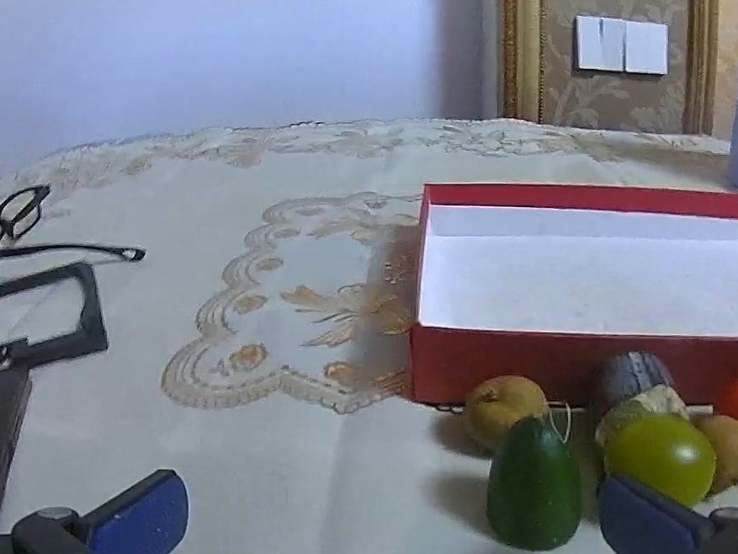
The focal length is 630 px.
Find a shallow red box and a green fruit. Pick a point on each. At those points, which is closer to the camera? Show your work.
Shallow red box: at (540, 282), depth ~ 33.5 cm
Green fruit: at (536, 472), depth ~ 17.1 cm
Compare the depths: 17.1 < 33.5
Answer: green fruit
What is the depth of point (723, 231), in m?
0.38
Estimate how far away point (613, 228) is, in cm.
38.8
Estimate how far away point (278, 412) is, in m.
0.24
